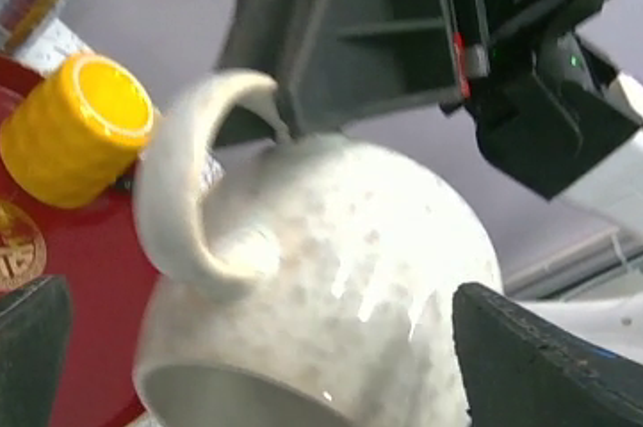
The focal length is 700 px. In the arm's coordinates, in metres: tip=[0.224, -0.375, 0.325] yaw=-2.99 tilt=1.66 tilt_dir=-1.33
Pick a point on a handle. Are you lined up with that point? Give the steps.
Handle: pixel (170, 189)
Spot straight below the gripper: (206, 329)
Gap right in the image ≈ -0.028 m
Gap up in the image ≈ 0.009 m
Image right, in the arm's axes = (cos(yaw), sin(yaw)) = (cos(-2.99), sin(-2.99)) = (-0.989, -0.151)
Image up, in the arm's axes = (-sin(yaw), cos(yaw)) = (0.151, -0.989)
Move = gap right × image right + gap up × image up = -0.028 × (-0.989, -0.151) + 0.009 × (0.151, -0.989) = (0.029, -0.005) m
Goal = tip + move = (0.224, -0.375) + (0.029, -0.005) = (0.253, -0.380) m
Length of the move = √(0.029² + (-0.005)²) = 0.029 m
Lined up (within 0.02 m)? 0.029 ≥ 0.02, so no
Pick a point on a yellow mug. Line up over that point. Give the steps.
Yellow mug: pixel (79, 127)
Spot straight below the gripper: (206, 329)
Gap right in the image ≈ 0.022 m (measured parallel to the ground, though from here the point appears left of the landing spot)
Gap up in the image ≈ 0.282 m
Image right, in the arm's axes = (cos(yaw), sin(yaw)) = (cos(-2.99), sin(-2.99)) = (-0.989, -0.151)
Image up, in the arm's axes = (-sin(yaw), cos(yaw)) = (0.151, -0.989)
Move = gap right × image right + gap up × image up = 0.022 × (-0.989, -0.151) + 0.282 × (0.151, -0.989) = (0.021, -0.282) m
Goal = tip + move = (0.224, -0.375) + (0.021, -0.282) = (0.245, -0.657) m
Length of the move = √(0.021² + (-0.282)²) = 0.283 m
Lined up before the move (within 0.02 m)? 0.283 ≥ 0.02, so no
